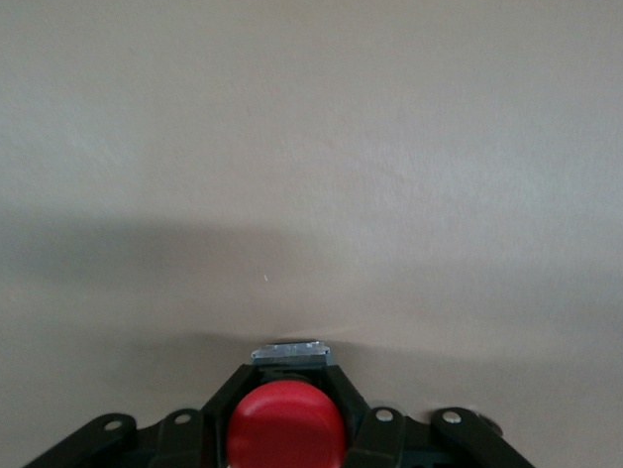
Tell me the distance from the camera to the spot at pixel [205, 71].
18.9 cm.
From the camera, how far is the spot at pixel [99, 59]?
18.6 cm.
Let me check the distance from the spot at pixel [99, 59] to the spot at pixel [298, 47].
9.6 cm.
What's the depth of the spot at pixel [560, 155] in this frame?
20.5 cm.
So how far away from us is the spot at pixel [338, 277] in this picture?
19.9 cm.
the depth at the spot at pixel [371, 15]?
19.4 cm.
